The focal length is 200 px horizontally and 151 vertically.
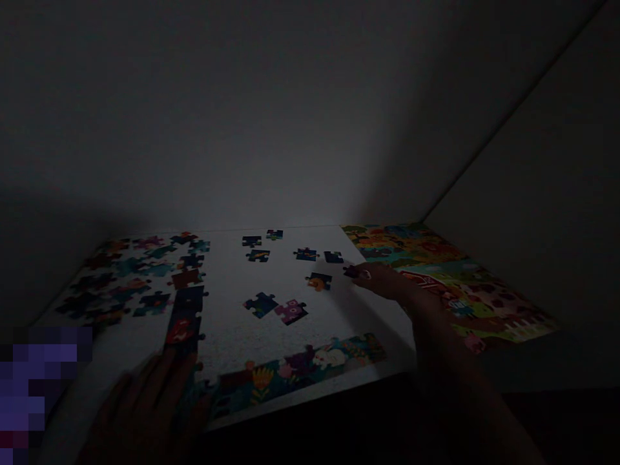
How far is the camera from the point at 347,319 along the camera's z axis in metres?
0.36

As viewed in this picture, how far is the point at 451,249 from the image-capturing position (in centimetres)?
60.0

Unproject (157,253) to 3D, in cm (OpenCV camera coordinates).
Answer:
(-34.0, 6.2, 44.9)

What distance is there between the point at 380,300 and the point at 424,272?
0.18 metres

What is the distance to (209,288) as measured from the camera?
382mm

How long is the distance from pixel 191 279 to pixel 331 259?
0.30 m

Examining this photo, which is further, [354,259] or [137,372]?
[354,259]

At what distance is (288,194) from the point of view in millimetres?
573

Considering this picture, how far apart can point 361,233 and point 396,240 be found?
10.9cm

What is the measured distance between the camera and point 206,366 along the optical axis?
272mm

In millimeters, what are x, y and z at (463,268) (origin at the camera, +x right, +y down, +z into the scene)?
(406, 126, 528)

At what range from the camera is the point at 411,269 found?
0.50 m

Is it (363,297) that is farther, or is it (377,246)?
(377,246)

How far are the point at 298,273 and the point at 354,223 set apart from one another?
0.32m

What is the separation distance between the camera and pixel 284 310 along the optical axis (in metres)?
0.36

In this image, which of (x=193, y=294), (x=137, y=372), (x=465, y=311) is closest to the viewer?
(x=137, y=372)

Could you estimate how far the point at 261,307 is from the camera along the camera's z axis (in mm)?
358

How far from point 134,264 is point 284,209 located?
37.7cm

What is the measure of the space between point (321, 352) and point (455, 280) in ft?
1.28

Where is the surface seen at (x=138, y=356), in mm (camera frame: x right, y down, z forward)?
(-232, 223, 271)

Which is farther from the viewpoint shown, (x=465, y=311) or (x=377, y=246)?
(x=377, y=246)

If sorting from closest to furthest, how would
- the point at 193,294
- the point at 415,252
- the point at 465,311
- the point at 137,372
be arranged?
the point at 137,372
the point at 193,294
the point at 465,311
the point at 415,252

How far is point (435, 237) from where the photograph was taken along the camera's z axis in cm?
66.5
